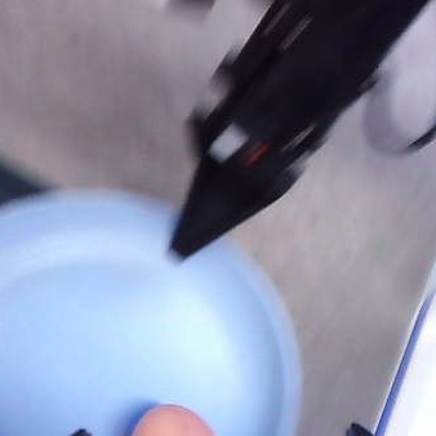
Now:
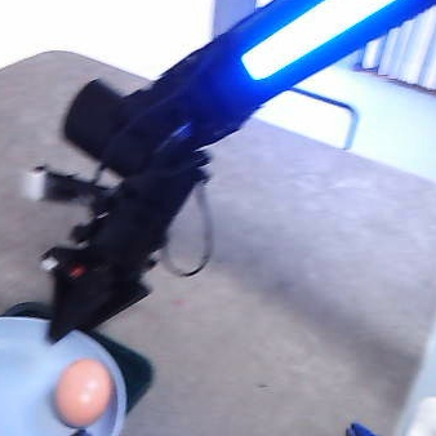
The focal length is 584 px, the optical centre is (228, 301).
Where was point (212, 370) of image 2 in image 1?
hidden
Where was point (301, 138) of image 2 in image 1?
out of view
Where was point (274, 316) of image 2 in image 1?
hidden
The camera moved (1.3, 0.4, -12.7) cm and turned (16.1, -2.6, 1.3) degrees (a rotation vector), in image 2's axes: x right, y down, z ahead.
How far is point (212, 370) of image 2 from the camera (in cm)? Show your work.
In image 1: hidden, so can't triangulate
Estimated depth ≈ 58.3 cm
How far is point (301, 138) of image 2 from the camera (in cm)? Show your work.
In image 1: out of view, so can't triangulate
Estimated depth ≈ 100.9 cm
